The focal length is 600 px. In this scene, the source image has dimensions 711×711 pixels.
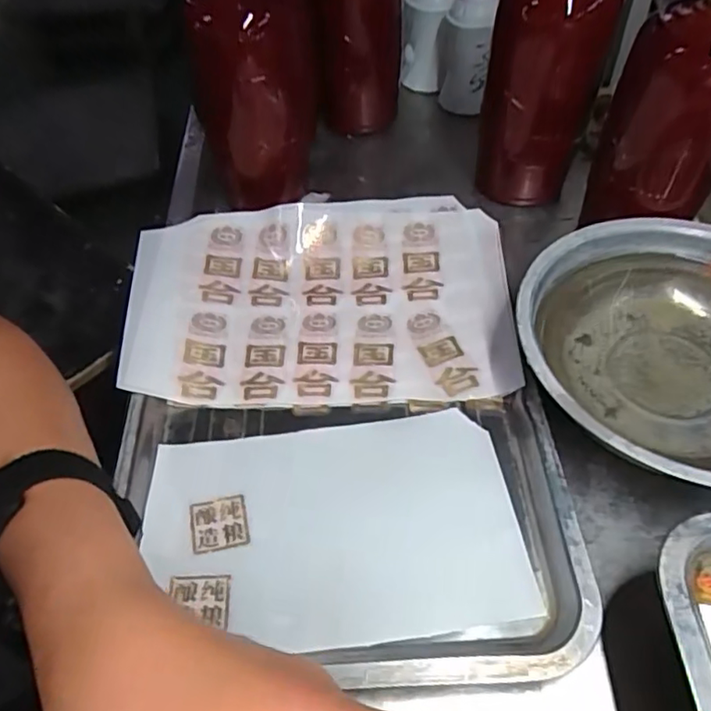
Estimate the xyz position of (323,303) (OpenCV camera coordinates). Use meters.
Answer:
(-0.025, -0.040, 0.461)

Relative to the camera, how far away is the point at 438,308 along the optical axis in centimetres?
45.3

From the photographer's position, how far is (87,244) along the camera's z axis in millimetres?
836

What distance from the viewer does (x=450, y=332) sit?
43.8 cm

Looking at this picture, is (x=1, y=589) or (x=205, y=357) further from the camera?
(x=205, y=357)

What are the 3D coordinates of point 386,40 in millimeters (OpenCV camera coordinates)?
(32, -328, 630)

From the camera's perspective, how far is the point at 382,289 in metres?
0.468

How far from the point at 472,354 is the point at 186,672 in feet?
0.977

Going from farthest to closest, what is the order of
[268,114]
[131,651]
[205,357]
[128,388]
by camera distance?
[268,114], [205,357], [128,388], [131,651]

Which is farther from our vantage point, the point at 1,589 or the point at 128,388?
the point at 128,388

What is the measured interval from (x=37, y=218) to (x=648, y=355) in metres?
0.857

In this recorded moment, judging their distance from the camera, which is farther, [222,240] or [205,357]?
[222,240]

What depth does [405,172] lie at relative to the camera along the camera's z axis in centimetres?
58.1

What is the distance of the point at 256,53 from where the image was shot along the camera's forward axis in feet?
1.452

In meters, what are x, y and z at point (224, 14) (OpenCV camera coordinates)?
(-0.091, -0.235, 0.414)

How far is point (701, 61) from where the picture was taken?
382mm

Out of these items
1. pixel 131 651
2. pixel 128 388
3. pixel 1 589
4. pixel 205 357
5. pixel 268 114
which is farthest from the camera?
pixel 268 114

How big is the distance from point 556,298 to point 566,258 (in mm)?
30

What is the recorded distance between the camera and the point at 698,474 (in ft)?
1.004

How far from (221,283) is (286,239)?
0.212ft

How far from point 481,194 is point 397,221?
0.347 ft

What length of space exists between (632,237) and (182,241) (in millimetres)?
344

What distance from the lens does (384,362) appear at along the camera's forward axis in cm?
42.5
